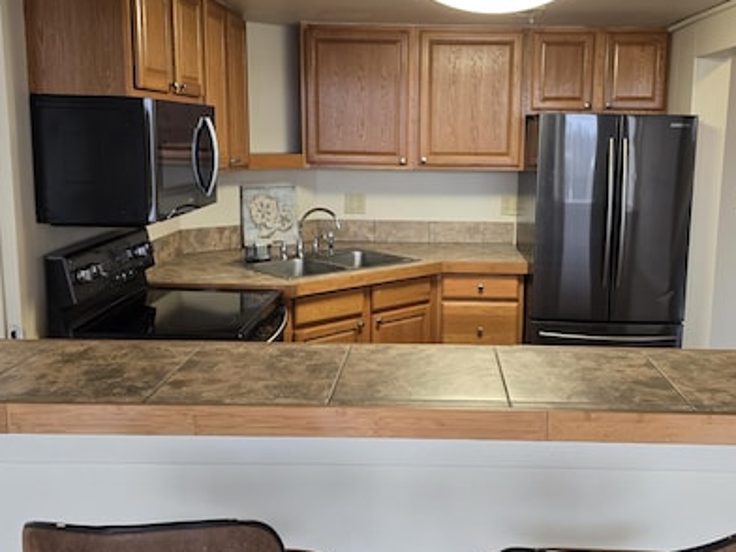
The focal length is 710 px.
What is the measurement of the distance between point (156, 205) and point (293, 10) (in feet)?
5.01

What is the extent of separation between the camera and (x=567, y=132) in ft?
10.4

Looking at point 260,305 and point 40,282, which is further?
point 260,305

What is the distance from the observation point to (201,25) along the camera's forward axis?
9.46 feet

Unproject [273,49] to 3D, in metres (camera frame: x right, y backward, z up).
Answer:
(-0.49, -3.77, 1.19)

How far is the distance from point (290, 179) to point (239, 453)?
282cm

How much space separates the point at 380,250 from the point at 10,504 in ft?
8.59

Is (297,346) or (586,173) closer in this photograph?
(297,346)

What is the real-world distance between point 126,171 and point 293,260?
149 cm

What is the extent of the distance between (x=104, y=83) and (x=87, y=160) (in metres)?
0.24

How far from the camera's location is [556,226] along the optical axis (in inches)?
128

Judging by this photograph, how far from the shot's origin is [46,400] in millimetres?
1365

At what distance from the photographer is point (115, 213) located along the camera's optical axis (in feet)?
7.32

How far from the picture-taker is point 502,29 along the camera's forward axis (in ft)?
11.7

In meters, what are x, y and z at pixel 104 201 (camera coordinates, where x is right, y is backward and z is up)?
(-0.79, -2.22, 0.23)

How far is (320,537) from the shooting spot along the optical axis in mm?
1406

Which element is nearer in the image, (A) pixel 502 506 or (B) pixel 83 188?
(A) pixel 502 506

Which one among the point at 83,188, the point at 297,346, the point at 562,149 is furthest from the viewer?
the point at 562,149

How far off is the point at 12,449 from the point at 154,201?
1.01 meters

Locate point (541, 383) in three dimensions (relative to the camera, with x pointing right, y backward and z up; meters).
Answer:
(0.35, -1.40, -0.21)

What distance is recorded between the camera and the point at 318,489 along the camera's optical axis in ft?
4.55

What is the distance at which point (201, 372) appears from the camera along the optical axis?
4.90ft

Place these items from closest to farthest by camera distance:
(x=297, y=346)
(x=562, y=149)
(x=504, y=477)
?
1. (x=504, y=477)
2. (x=297, y=346)
3. (x=562, y=149)
